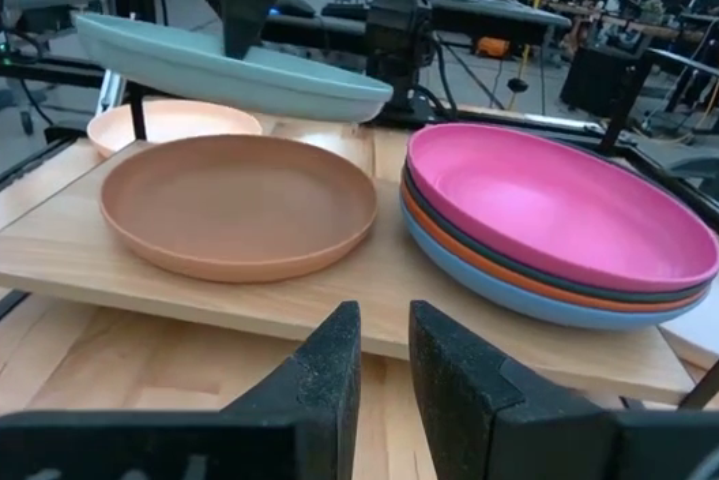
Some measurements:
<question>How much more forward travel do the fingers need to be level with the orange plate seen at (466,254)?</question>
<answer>Roughly 11.8 centimetres</answer>
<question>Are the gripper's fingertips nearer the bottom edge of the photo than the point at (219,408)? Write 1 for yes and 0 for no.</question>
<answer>0</answer>
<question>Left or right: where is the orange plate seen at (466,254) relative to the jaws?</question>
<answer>Right</answer>
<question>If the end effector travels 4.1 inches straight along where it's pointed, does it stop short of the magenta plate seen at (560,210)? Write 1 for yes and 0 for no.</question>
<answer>1</answer>
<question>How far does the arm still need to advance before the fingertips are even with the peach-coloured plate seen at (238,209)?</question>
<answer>Roughly 20.8 centimetres</answer>
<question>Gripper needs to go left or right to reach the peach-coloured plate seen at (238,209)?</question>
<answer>Left</answer>
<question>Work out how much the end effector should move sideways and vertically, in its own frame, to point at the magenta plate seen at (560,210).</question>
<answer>14.8 centimetres right, 4.0 centimetres down</answer>
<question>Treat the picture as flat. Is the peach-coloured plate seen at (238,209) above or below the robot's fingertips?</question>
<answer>Above</answer>
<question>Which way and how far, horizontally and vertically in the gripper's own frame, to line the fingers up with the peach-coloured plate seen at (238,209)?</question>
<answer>8.8 centimetres left, 3.5 centimetres down</answer>
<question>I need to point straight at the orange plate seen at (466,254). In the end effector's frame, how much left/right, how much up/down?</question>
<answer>5.1 centimetres right, 3.3 centimetres down</answer>
